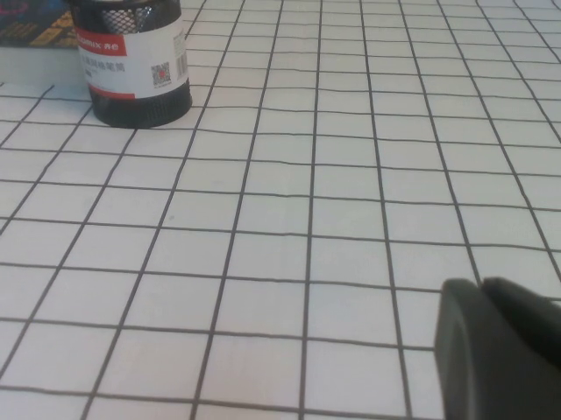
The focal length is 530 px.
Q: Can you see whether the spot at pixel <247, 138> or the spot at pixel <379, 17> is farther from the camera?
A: spot at pixel <379, 17>
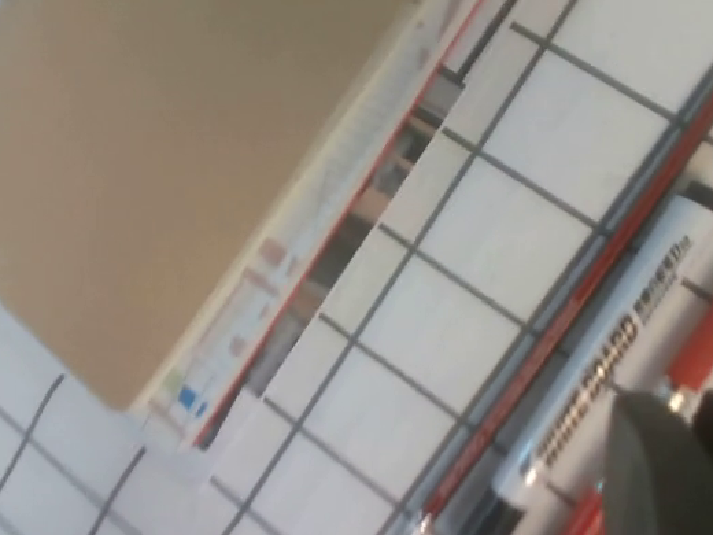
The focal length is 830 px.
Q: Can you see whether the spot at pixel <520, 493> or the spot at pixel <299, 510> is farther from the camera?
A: spot at pixel <299, 510>
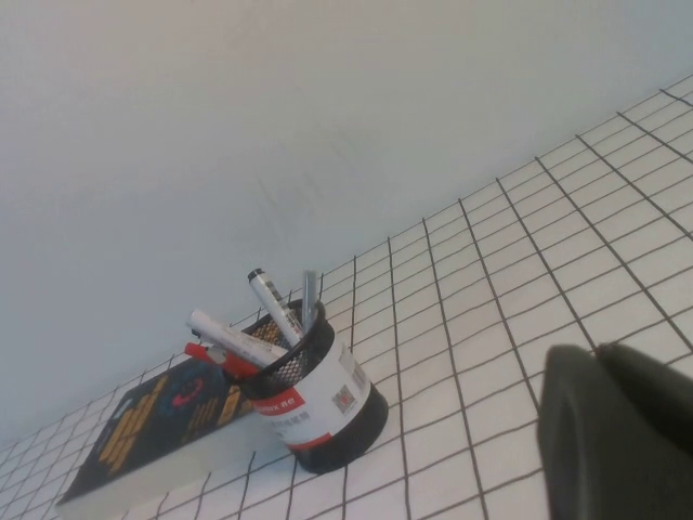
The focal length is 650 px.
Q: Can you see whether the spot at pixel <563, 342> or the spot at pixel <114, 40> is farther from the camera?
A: spot at pixel <114, 40>
